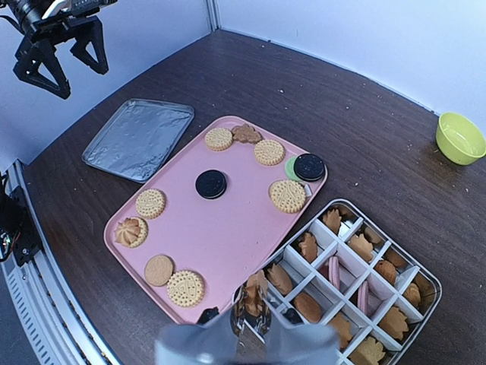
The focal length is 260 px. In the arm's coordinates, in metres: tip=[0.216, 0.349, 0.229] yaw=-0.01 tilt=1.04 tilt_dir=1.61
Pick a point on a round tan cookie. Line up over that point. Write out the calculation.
Round tan cookie: at (269, 150)
Spot straight below the gripper: (266, 334)
Error right in the picture ~ 0.016 m
Error up in the picture ~ 0.264 m
Picture right, in the arm's axes = (cos(yaw), sin(yaw)) = (cos(-0.01), sin(-0.01)) = (1.000, -0.010)
Picture up, in the arm's axes = (-sin(yaw), cos(yaw)) = (0.010, 1.000)
Move = error right * picture right + error up * picture up = 0.016 * (1.000, -0.010) + 0.264 * (0.010, 1.000) = (0.019, 0.264) m
Target = tip + move = (0.216, 0.349) + (0.019, 0.264) = (0.235, 0.613) m
Length of the move = sqrt(0.019**2 + 0.264**2) = 0.265 m
Already lined up (within 0.02 m)? 0.265 >= 0.02, so no
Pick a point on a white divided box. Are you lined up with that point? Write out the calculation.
White divided box: at (306, 275)
Spot straight below the gripper: (266, 334)
Error right in the picture ~ 0.047 m
Error up in the picture ~ 0.062 m
Picture right, in the arm's axes = (cos(yaw), sin(yaw)) = (cos(-0.01), sin(-0.01)) = (1.000, -0.010)
Picture up, in the arm's axes = (-sin(yaw), cos(yaw)) = (0.010, 1.000)
Move = error right * picture right + error up * picture up = 0.047 * (1.000, -0.010) + 0.062 * (0.010, 1.000) = (0.048, 0.062) m
Target = tip + move = (0.216, 0.349) + (0.048, 0.062) = (0.264, 0.411) m
Length of the move = sqrt(0.048**2 + 0.062**2) = 0.078 m
Lined up (within 0.02 m)? 0.078 >= 0.02, so no
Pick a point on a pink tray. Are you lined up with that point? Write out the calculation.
Pink tray: at (222, 239)
Spot straight below the gripper: (266, 334)
Error right in the picture ~ -0.054 m
Error up in the picture ~ 0.125 m
Picture right, in the arm's axes = (cos(yaw), sin(yaw)) = (cos(-0.01), sin(-0.01)) = (1.000, -0.010)
Picture up, in the arm's axes = (-sin(yaw), cos(yaw)) = (0.010, 1.000)
Move = error right * picture right + error up * picture up = -0.054 * (1.000, -0.010) + 0.125 * (0.010, 1.000) = (-0.053, 0.126) m
Target = tip + move = (0.216, 0.349) + (-0.053, 0.126) = (0.163, 0.475) m
Length of the move = sqrt((-0.053)**2 + 0.126**2) = 0.137 m
Lined up (within 0.02 m)? 0.137 >= 0.02, so no
